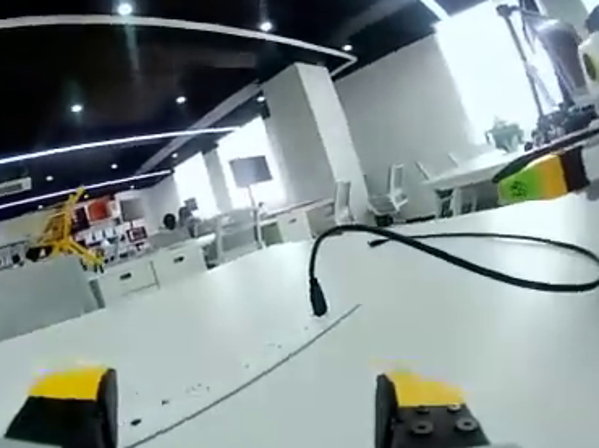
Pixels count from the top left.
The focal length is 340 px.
> Quick one: depth of pixel 324,52?
About 4.37 meters
> Find the distance between pixel 120,76 and pixel 517,146.
About 4.21 meters
> Please report the distance between the lens and pixel 517,146.
About 2.59 meters
> How far back from the lens is pixel 156,83?
About 3.77 meters
